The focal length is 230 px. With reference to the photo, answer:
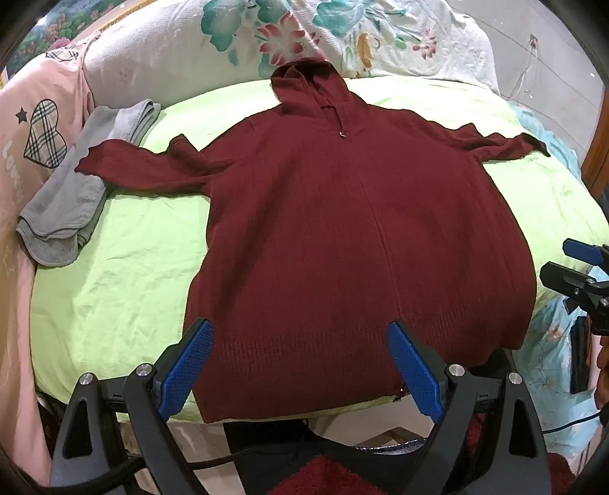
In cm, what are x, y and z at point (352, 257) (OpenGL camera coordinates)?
(5.5, 0.0, -24.2)

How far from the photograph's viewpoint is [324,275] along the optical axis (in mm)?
234

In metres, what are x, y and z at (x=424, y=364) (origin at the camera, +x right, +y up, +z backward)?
(0.047, -0.040, -0.073)

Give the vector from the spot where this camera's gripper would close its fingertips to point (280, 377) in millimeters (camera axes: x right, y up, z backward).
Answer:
(-16, -72, -60)

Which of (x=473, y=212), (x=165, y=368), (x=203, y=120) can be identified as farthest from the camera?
(x=203, y=120)

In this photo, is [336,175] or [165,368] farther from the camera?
[336,175]

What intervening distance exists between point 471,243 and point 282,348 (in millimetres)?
245

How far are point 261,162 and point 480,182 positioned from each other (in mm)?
346

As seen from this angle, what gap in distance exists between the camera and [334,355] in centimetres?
19.7

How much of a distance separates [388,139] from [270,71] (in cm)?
40.2

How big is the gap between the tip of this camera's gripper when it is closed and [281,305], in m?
0.09

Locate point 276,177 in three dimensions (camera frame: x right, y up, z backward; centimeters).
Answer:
(-3.1, 10.9, -30.8)

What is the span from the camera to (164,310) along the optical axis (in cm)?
23.2

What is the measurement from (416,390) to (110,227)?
18.17 inches

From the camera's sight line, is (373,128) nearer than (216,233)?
No

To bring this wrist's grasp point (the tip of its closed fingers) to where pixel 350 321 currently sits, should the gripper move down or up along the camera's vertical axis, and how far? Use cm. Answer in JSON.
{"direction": "down", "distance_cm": 2.4}

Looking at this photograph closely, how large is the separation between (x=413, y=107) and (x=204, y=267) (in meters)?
0.56

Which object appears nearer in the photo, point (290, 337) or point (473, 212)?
point (290, 337)

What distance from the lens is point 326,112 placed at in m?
0.43

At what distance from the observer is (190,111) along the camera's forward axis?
46.9 centimetres

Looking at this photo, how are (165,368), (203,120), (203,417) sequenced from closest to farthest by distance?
(165,368) → (203,417) → (203,120)

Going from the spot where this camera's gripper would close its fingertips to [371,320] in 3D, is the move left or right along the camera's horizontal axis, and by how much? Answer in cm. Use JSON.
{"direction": "right", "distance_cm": 6.8}

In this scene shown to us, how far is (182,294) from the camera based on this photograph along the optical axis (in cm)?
24.1

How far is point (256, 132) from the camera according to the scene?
1.279ft

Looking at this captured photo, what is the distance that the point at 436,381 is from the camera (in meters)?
0.06

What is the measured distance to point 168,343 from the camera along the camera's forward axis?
212 millimetres

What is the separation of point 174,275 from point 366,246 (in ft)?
0.74
